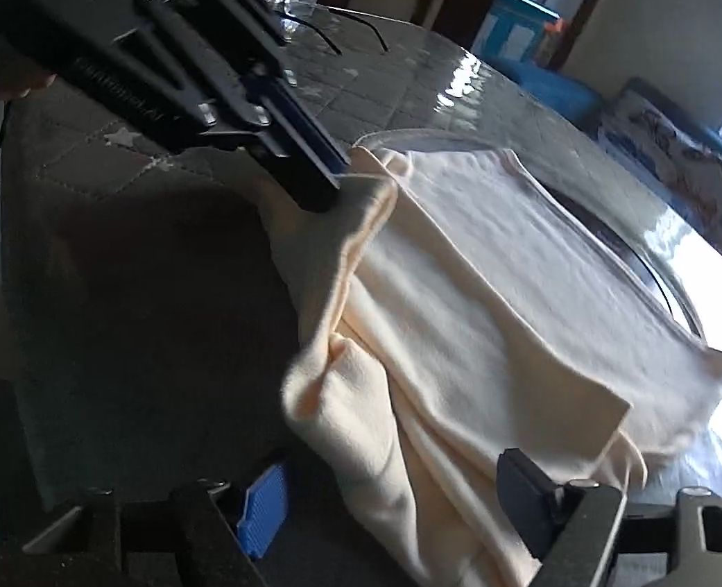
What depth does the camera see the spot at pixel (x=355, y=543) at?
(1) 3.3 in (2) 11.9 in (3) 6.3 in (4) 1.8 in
3
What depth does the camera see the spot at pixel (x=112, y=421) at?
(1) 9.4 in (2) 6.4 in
2
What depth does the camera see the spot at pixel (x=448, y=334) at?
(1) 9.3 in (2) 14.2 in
1
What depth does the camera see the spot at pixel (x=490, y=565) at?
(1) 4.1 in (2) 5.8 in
2
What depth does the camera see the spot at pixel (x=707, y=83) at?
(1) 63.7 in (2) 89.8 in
1
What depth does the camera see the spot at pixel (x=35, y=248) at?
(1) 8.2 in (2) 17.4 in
1
